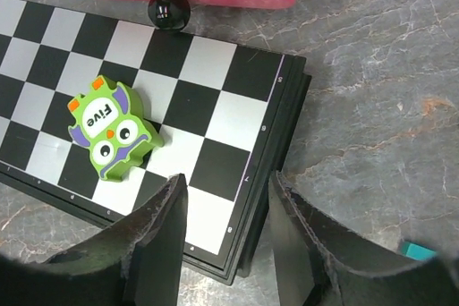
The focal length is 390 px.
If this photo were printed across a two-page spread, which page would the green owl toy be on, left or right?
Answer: left
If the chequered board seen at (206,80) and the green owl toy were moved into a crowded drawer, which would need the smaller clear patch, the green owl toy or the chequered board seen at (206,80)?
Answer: the green owl toy
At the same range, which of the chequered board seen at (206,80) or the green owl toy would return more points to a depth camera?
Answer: the chequered board
